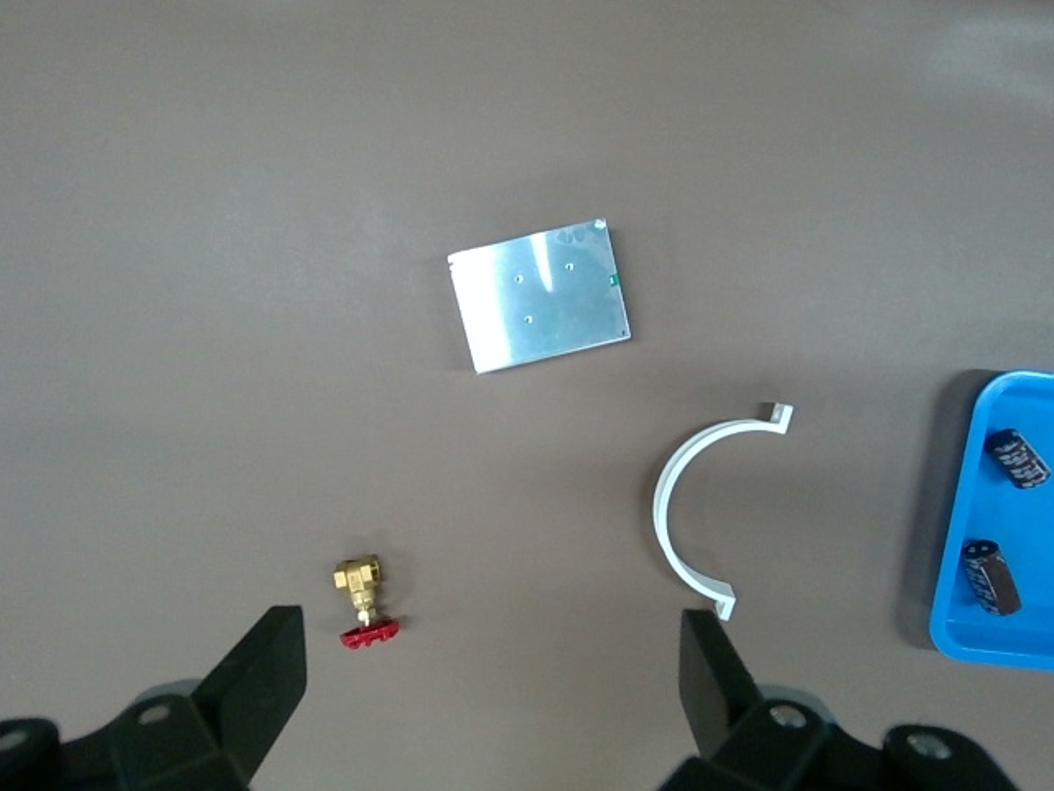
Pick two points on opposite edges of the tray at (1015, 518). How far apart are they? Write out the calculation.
Physical span ≈ 25.5 cm
Edges: (992, 381), (992, 663)
Span in the image = 663 − 381 = 282 px
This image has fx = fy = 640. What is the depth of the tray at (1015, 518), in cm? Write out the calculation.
Depth = focal length × physical span ÷ span in the image = 640 × 25.5 ÷ 282 = 57.9 cm
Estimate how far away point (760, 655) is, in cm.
59.8
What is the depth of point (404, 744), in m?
0.610
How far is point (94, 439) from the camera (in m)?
0.570
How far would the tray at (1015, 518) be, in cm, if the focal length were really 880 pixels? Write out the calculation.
Depth = focal length × physical span ÷ span in the image = 880 × 25.5 ÷ 282 = 79.6 cm
